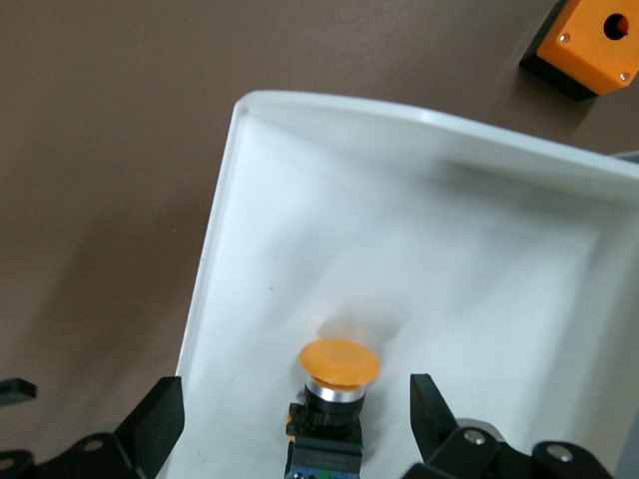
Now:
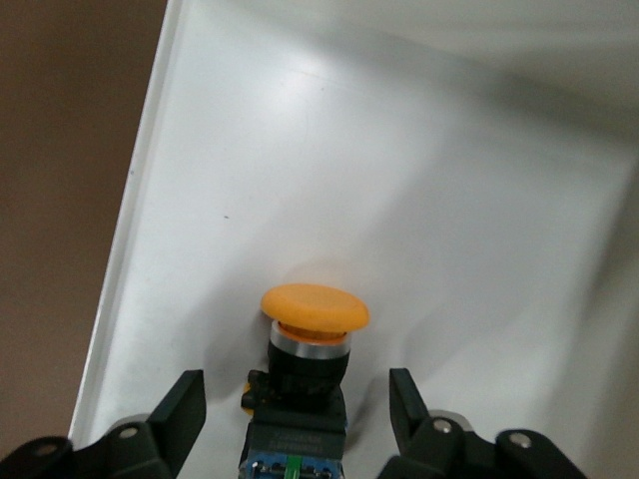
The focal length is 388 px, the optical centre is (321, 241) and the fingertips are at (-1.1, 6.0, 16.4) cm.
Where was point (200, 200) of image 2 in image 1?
[251, 276]
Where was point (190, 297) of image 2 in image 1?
[244, 348]
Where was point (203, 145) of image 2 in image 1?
[253, 236]
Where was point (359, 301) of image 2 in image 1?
[371, 355]
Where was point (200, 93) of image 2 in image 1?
[251, 197]
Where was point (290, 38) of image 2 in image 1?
[318, 153]
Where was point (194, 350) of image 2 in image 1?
[247, 389]
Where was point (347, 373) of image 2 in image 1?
[364, 406]
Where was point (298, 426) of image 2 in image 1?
[327, 449]
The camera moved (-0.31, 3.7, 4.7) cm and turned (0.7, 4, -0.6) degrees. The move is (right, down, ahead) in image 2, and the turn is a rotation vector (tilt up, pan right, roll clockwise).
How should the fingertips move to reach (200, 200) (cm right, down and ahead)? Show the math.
In image 1: (251, 276)
Lens distortion: small
Without the rotation = (251, 276) rotated by (-0.7, -4, 0.6) degrees = (222, 280)
Shift in y = 280 - 200 = 80 px
Pixels from centre = 280 - 241 = 39 px
Depth = (focal length * move down - pixels from centre * move ahead) / shift = (388 * 3.7 - 39 * 4.7) / 80 = (1435.6 - 183.3) / 80 = 1252.3 / 80 = 15.7 cm
Right of the camera = (x - centre x) * depth / focal length = (200 - 321) * 15.7 / 388 = -4.9 cm
Down from the camera = (y - centre y) * depth / focal length = (200 - 241) * 15.7 / 388 = -1.7 cm
Offset = (right, down, depth) - fingertips = (-4.9, -1.7, 15.7) - (-1.1, 6.0, 16.4) = (-3.8, -7.7, -0.7) cm
Between the fingers? no
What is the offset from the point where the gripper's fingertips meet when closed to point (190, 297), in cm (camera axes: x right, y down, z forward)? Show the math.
In image 1: (244, 348)
Lens distortion: small
Without the rotation = (244, 348) rotated by (-0.7, -4, 0.6) degrees = (214, 354)
Shift in y = 354 - 297 = 57 px
Pixels from centre = 354 - 241 = 113 px
Depth = (focal length * move down - pixels from centre * move ahead) / shift = (388 * 3.7 - 113 * 4.7) / 57 = (1435.6 - 531.1) / 57 = 904.5 / 57 = 15.9 cm
Right of the camera = (x - centre x) * depth / focal length = (190 - 321) * 15.9 / 388 = -5.4 cm
Down from the camera = (y - centre y) * depth / focal length = (297 - 241) * 15.9 / 388 = 2.3 cm
Offset = (right, down, depth) - fingertips = (-5.4, 2.3, 15.9) - (-1.1, 6.0, 16.4) = (-4.3, -3.7, -0.5) cm
Between the fingers? no
